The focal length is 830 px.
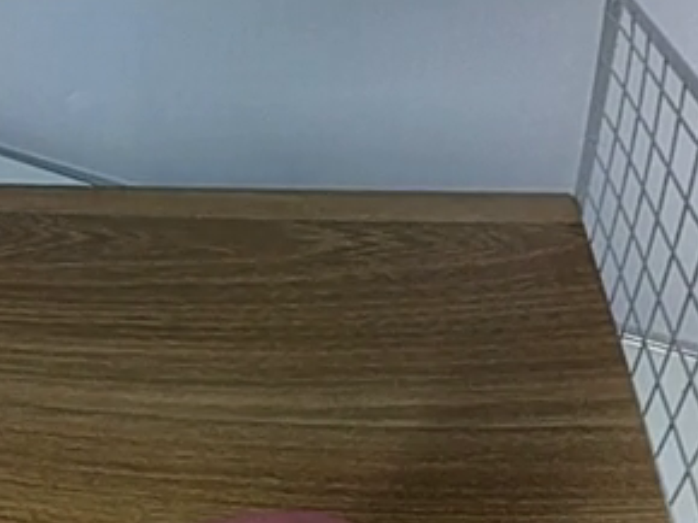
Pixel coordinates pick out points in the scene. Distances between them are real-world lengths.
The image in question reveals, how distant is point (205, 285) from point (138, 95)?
501mm

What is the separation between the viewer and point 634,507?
159mm

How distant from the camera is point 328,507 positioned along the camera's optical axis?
16.1 cm

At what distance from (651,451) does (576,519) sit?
26 millimetres

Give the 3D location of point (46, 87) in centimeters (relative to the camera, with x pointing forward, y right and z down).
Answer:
(71.6, -27.8, -15.7)

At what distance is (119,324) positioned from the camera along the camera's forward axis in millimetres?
201

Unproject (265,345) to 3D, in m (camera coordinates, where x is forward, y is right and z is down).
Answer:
(0.196, -0.020, 0.020)

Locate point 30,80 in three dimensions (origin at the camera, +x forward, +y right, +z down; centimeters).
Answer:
(72.1, -29.8, -16.6)

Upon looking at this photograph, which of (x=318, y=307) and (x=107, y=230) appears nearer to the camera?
(x=318, y=307)

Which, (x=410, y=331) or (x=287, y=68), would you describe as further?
(x=287, y=68)

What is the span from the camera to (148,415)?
179 mm

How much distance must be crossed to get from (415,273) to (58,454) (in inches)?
3.99

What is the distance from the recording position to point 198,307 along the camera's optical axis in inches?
8.17

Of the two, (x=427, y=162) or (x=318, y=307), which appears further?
(x=427, y=162)

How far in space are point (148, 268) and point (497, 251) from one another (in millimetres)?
95

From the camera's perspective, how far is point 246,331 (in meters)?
0.201

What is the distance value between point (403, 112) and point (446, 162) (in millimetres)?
47

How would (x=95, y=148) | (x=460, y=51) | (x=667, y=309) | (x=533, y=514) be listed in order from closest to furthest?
(x=533, y=514)
(x=460, y=51)
(x=667, y=309)
(x=95, y=148)

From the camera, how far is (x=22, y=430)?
0.172 meters

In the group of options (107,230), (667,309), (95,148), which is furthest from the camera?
(95,148)

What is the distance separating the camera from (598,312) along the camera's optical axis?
0.205 meters

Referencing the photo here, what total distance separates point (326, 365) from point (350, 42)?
400mm

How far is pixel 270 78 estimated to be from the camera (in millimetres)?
602
